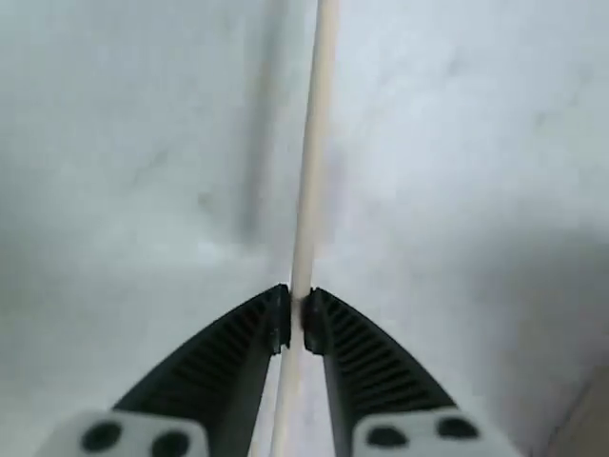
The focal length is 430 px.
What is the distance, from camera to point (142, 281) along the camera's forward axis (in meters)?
0.154

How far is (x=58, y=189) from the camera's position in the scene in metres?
0.147

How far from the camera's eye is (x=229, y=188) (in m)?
0.147

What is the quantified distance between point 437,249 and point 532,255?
34 mm

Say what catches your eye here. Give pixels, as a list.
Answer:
- thin wooden chopstick (314, 143)

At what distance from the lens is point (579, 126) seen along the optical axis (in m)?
0.143

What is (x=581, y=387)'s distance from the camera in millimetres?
166

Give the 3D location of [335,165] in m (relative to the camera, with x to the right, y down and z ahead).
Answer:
(0.012, -0.020, 0.146)

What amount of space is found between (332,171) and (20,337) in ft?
0.424

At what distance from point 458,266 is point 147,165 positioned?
0.375 ft

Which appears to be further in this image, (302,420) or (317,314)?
(302,420)

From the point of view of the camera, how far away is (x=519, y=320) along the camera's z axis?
160mm

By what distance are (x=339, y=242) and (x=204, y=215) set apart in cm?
4.8

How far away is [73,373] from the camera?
164 millimetres

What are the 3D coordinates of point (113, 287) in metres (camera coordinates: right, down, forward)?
(-0.066, 0.023, 0.155)

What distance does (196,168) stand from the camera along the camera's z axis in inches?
5.74
